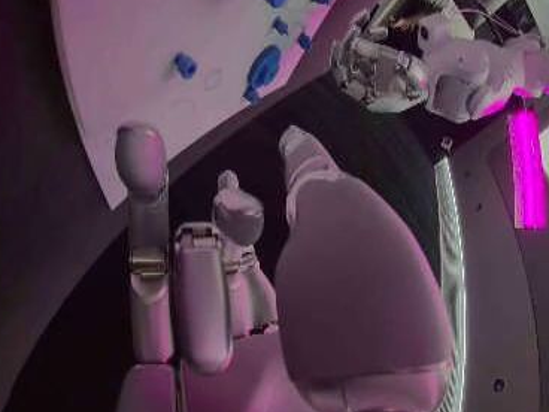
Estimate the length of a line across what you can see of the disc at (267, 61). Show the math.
True span ~ 5.2 cm
Edge pixels: (256, 85), (275, 46)
Span in the image = sqrt((275 - 256)**2 + (85 - 46)**2) = 43 px
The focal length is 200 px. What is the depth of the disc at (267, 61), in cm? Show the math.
Distance from the camera = focal length * true span / span in the image = 200 * 5.2 / 43 = 24.2 cm
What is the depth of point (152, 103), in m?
0.133
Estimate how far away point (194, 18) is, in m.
0.105
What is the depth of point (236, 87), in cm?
25.1
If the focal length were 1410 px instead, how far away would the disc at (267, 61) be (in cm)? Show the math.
Distance from the camera = focal length * true span / span in the image = 1410 * 5.2 / 43 = 170.5 cm
